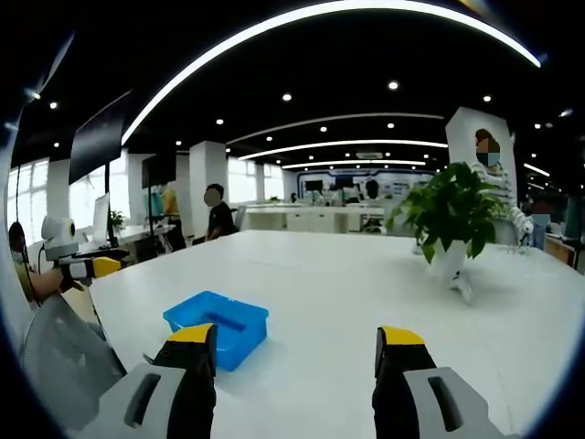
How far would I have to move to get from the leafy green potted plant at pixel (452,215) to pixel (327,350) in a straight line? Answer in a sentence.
The leafy green potted plant at pixel (452,215) and pixel (327,350) are 16.1 inches apart.
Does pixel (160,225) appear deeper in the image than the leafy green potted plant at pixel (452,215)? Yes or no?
Yes.
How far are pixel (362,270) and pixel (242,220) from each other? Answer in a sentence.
A string stretched from pixel (362,270) to pixel (242,220) would measure 77.9 inches.
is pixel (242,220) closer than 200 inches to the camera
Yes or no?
Yes.
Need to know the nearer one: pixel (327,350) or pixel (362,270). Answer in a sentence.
Out of pixel (327,350) and pixel (362,270), closest to the camera is pixel (327,350).
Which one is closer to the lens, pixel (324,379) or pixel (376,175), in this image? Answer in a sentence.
Out of pixel (324,379) and pixel (376,175), closest to the camera is pixel (324,379).
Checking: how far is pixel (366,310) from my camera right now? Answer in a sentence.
The camera depth at pixel (366,310) is 14.5 inches.
